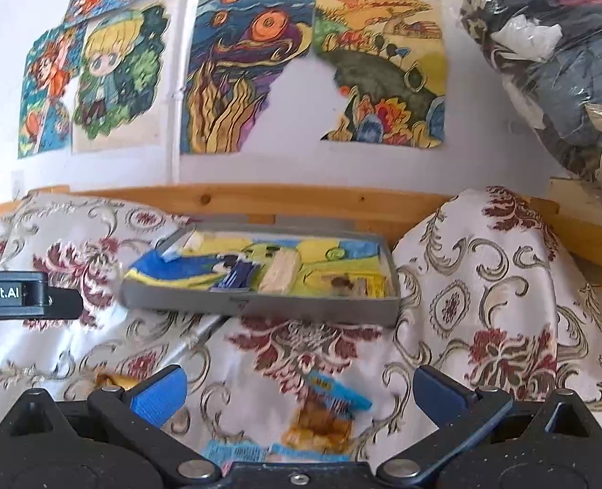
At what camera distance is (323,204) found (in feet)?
2.04

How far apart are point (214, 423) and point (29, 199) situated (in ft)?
1.79

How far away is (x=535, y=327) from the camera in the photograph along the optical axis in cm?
25.3

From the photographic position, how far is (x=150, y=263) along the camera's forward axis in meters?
0.49

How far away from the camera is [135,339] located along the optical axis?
40.3 centimetres

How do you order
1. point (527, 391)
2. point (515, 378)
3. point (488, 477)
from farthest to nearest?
point (515, 378) > point (527, 391) > point (488, 477)

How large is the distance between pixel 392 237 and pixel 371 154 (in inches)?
6.86

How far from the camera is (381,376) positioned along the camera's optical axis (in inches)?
12.55

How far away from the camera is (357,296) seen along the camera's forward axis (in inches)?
15.04

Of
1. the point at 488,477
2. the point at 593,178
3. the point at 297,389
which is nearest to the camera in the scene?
the point at 488,477

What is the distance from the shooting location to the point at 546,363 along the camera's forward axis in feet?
0.67

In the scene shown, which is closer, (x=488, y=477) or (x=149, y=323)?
(x=488, y=477)

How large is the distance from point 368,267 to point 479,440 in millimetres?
496

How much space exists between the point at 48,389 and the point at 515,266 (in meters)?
0.53

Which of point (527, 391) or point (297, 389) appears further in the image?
point (297, 389)

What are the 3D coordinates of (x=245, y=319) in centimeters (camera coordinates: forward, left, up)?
(40.4, 6.5, -8.9)

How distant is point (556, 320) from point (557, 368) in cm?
4.2

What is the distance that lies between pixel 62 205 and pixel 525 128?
0.92m

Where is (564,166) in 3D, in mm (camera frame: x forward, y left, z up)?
(426, -412, 136)

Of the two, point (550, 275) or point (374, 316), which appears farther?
point (374, 316)

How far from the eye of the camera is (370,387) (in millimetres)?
313

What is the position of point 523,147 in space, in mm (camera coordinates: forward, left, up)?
(613, -466, 218)

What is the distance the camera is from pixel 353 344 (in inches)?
14.04
